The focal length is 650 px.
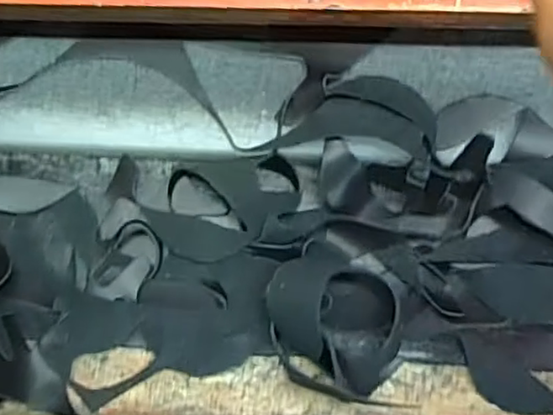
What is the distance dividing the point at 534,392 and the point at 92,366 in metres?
0.312

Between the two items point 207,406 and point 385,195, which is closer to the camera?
point 207,406

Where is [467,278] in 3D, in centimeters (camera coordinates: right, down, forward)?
(14.1, 5.3, 48.9)

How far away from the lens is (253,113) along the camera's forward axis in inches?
18.73

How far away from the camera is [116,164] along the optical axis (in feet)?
1.644

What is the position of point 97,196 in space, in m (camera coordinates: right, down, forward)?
(-0.138, -0.009, 0.494)

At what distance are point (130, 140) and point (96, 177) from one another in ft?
0.160

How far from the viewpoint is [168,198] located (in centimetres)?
49.7

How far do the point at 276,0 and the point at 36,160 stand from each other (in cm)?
22.1

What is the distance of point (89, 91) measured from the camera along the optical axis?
0.475m

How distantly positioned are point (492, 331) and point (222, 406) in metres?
0.200

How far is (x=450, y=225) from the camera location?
0.498m

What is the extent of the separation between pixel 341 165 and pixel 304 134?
0.035 m

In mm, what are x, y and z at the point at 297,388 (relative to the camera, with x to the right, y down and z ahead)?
(15, 129, 461)

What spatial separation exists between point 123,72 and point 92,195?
9.6 cm

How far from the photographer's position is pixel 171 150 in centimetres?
47.4

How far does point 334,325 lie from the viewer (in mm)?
471

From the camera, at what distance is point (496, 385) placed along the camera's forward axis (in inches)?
18.15

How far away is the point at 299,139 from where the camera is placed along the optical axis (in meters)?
0.471

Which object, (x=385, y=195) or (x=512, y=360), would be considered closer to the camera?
(x=512, y=360)
